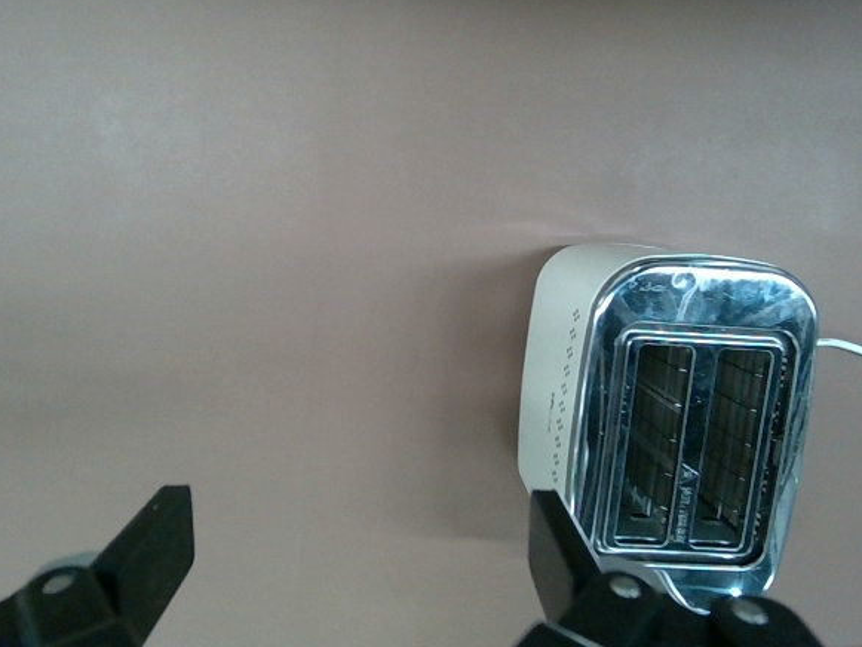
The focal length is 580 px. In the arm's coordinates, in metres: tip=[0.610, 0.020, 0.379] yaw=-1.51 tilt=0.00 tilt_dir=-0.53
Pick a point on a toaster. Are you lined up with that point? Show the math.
Toaster: at (669, 364)
Spot straight below the gripper: (388, 311)
Error right in the picture: about 0.190 m
Error up in the picture: about -0.015 m
Picture right, in the arm's axes = (cos(yaw), sin(yaw)) = (cos(-1.51), sin(-1.51)) = (0.061, -0.998)
Picture up, in the arm's axes = (-sin(yaw), cos(yaw)) = (0.998, 0.061)
Move = error right * picture right + error up * picture up = 0.190 * (0.061, -0.998) + (-0.015) * (0.998, 0.061) = (-0.003, -0.191) m
Goal = tip + move = (0.610, 0.020) + (-0.003, -0.191) = (0.607, -0.171) m
Distance to move = sqrt((-0.003)^2 + (-0.191)^2) = 0.191 m
Lined up (within 0.02 m)? 0.191 >= 0.02, so no
